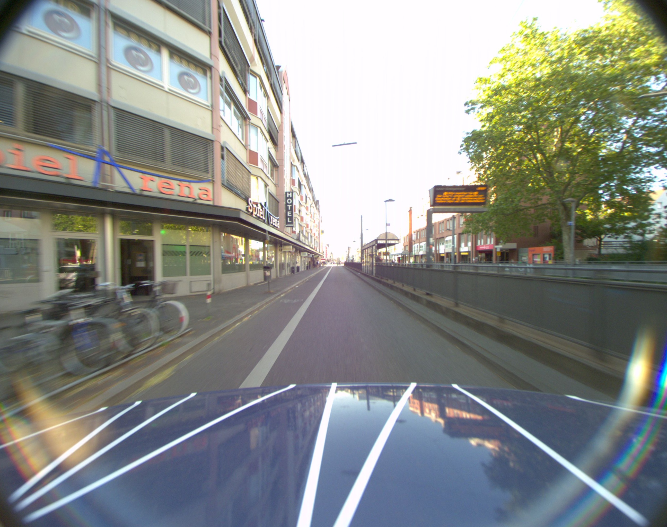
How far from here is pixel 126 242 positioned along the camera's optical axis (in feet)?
26.3

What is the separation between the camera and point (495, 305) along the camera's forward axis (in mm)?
3920

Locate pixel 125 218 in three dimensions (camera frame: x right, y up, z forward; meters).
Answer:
(-7.05, 1.60, 7.91)

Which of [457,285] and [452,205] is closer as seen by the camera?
[457,285]

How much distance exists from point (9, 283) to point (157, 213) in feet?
12.9

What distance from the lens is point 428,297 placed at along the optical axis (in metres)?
6.74

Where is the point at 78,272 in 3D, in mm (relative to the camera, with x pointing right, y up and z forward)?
(-9262, -213, 8456)

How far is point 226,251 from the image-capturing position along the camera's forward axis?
36.0ft

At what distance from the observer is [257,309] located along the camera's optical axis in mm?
7932

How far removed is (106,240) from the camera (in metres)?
7.50

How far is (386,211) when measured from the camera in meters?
13.2

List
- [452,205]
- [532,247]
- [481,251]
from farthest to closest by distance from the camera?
[481,251] → [532,247] → [452,205]

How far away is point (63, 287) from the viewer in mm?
7816

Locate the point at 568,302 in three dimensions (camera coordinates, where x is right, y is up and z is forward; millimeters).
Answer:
(2685, -415, 2693)

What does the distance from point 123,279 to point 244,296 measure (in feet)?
15.6

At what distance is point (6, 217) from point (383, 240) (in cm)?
1571

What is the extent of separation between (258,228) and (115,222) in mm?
5406

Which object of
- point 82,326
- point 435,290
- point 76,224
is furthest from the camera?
point 76,224

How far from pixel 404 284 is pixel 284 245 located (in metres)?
15.9

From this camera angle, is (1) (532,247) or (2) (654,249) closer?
(2) (654,249)

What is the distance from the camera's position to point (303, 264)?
3672 cm

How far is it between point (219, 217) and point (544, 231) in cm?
4204

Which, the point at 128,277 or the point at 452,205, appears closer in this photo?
the point at 452,205
